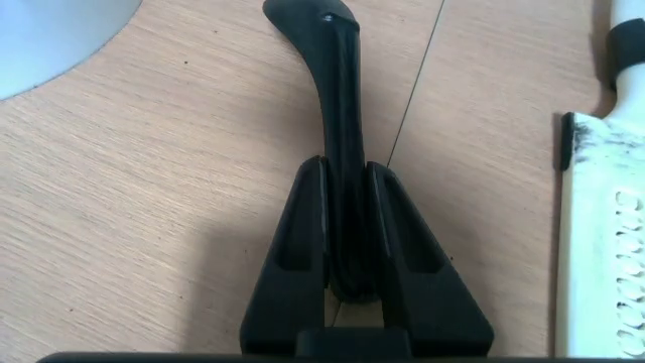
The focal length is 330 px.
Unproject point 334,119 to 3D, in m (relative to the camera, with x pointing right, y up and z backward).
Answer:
(0.006, 0.025, -0.134)

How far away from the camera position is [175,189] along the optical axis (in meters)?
0.143

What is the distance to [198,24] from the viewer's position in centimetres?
17.4

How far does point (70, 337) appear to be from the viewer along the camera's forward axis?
11.7cm

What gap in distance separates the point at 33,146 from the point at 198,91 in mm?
75

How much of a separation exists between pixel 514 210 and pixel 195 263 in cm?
14.1

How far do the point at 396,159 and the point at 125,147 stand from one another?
0.125 meters

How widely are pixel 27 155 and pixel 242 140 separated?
3.63 inches

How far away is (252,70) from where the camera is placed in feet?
0.551

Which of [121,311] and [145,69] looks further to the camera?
[145,69]

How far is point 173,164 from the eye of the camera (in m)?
0.149

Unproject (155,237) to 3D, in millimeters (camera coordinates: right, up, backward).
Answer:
(-66, -23, -133)

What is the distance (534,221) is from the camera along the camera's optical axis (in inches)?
5.82

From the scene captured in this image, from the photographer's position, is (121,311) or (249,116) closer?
(121,311)

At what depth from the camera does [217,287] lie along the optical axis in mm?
126

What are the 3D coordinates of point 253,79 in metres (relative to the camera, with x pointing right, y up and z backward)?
(-0.033, 0.051, -0.166)

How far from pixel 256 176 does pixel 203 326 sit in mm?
63

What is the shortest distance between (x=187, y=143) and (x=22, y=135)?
2.83 inches

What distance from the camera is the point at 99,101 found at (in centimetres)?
15.8

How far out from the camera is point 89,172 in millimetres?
143
